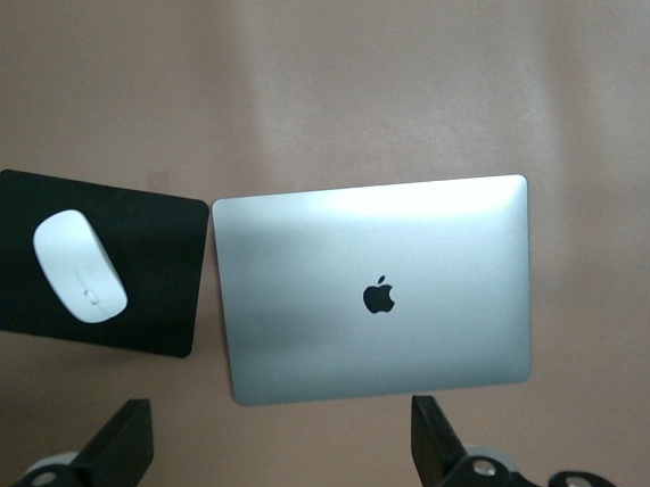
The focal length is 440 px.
**Need the laptop's length.
[A] 17.7cm [B] 30.5cm [C] 10.2cm**
B

**Quick one: is the laptop under 8.6cm wide?
[A] Yes [B] No**
B

